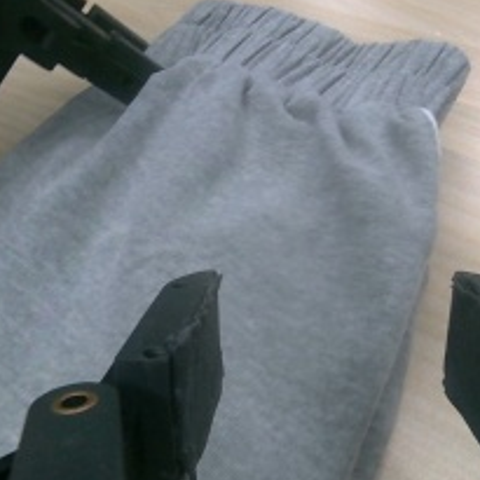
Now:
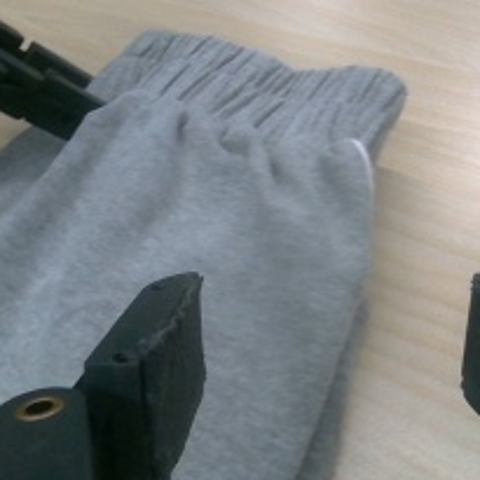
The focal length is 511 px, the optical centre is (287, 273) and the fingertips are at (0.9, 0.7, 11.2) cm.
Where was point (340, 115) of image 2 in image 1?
[406, 86]
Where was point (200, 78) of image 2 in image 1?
[262, 46]
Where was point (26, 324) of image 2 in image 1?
[91, 273]
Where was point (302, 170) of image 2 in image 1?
[371, 135]
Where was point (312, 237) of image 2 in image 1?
[387, 196]
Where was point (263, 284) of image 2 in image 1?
[334, 241]
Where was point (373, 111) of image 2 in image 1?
[438, 83]
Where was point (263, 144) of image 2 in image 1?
[331, 109]
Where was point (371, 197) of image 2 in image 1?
[439, 163]
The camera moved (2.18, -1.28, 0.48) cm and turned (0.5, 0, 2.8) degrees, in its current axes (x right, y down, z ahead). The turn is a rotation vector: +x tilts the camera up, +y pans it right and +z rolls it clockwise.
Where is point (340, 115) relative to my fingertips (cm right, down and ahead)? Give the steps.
Match in image 1: (406, 86)
Lens distortion: small
Corrected for the turn = (406, 86) rotated by (-0.5, 0, -2.8) degrees = (396, 85)
Disparity in x = 396 - 340 = 56 px
Pixels from centre = 396 - 287 = 109 px
Depth = (focal length · move right - pixels from centre · move ahead) / disparity = (511 · 2.18 - 109 · 0.48) / 56 = (1113.98 - 52.32) / 56 = 1061.66 / 56 = 19.0 cm
Right of the camera = (x - centre x) · depth / focal length = (340 - 287) · 19.0 / 511 = 2.0 cm
Down from the camera = (y - centre y) · depth / focal length = (115 - 273) · 19.0 / 511 = -5.9 cm
From the fingertips = (right, down, depth) - fingertips = (2.0, -5.9, 19.0) - (0.9, 0.7, 11.2) = (1.1, -6.6, 7.8) cm
Would the fingertips close on that exact spot? no
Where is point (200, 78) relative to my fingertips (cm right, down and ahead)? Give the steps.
Match in image 1: (262, 46)
Lens distortion: small
Corrected for the turn = (262, 46) rotated by (-0.5, 0, -2.8) degrees = (251, 53)
Disparity in x = 251 - 200 = 51 px
Pixels from centre = 251 - 287 = -36 px
Depth = (focal length · move right - pixels from centre · move ahead) / disparity = (511 · 2.18 - (-36) · 0.48) / 51 = (1113.98 - (-17.28)) / 51 = 1131.26 / 51 = 22.2 cm
Right of the camera = (x - centre x) · depth / focal length = (200 - 287) · 22.2 / 511 = -3.8 cm
Down from the camera = (y - centre y) · depth / focal length = (78 - 273) · 22.2 / 511 = -8.5 cm
From the fingertips = (right, down, depth) - fingertips = (-3.8, -8.5, 22.2) - (0.9, 0.7, 11.2) = (-4.7, -9.2, 11.0) cm
Would the fingertips close on that exact spot? no
